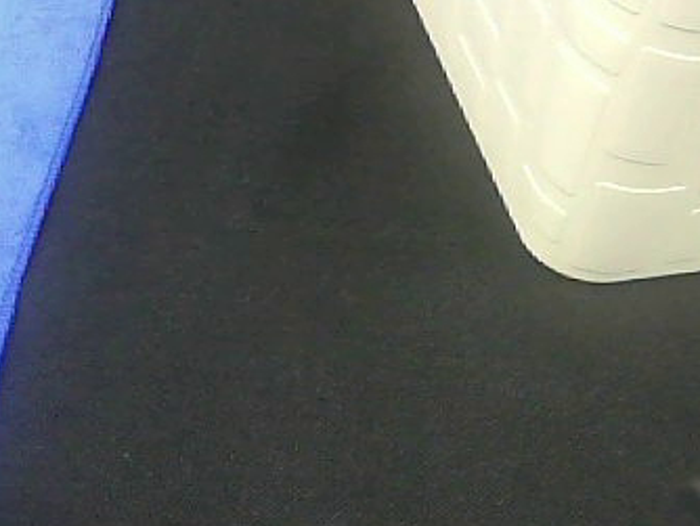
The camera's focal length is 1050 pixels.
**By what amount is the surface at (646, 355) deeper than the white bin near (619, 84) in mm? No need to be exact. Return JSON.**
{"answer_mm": 66}

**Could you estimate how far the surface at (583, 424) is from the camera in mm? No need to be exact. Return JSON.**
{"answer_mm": 413}

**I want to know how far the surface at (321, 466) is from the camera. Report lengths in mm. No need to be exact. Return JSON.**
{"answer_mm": 390}

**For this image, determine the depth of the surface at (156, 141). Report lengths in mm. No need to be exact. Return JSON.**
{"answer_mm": 495}

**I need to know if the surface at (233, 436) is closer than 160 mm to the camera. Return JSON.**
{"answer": false}

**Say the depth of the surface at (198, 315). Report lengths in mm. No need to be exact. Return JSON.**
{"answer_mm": 431}

